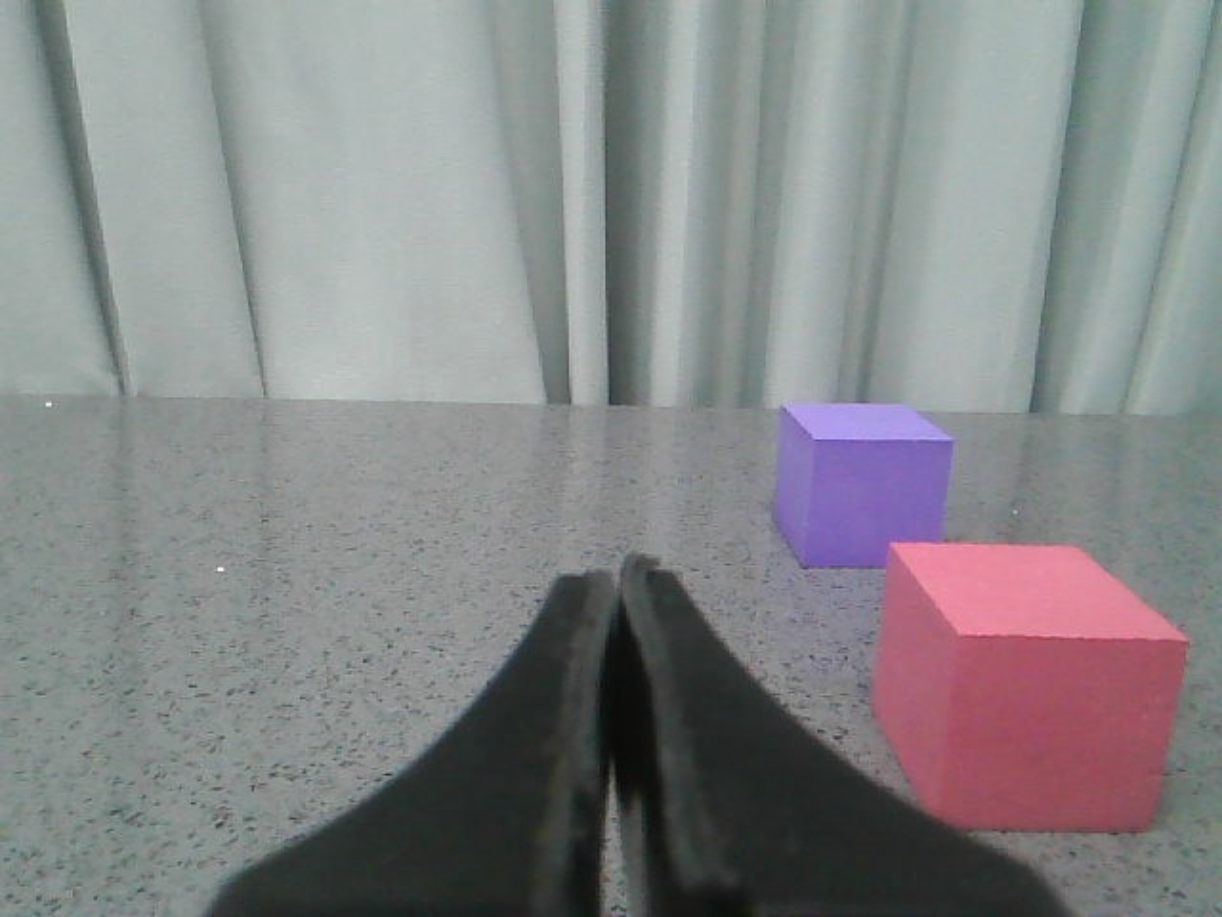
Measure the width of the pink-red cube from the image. 9 centimetres
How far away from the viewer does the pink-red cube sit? 24 centimetres
